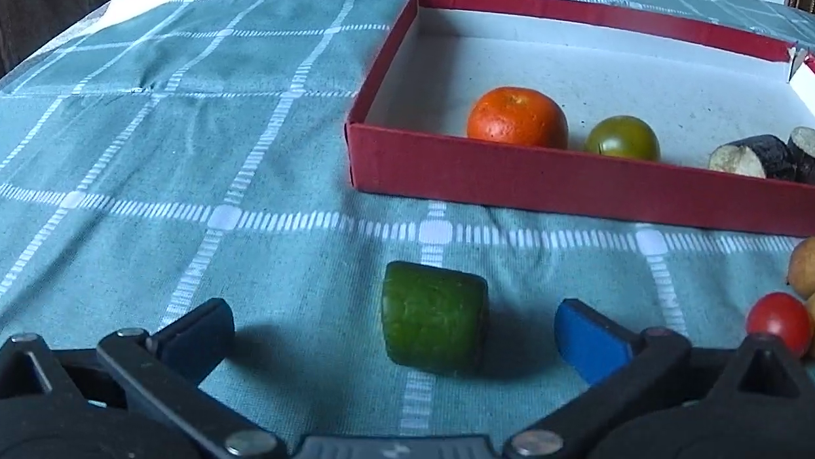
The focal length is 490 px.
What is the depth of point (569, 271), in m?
0.17
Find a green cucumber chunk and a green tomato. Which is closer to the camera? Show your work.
Green cucumber chunk: at (434, 325), depth ≈ 12.9 cm
Green tomato: at (621, 138), depth ≈ 18.7 cm
Depths: 12.9 < 18.7
Closer: green cucumber chunk
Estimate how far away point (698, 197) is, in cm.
17.2
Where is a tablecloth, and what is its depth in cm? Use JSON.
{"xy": [148, 163], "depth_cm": 23.3}
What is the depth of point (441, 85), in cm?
28.2
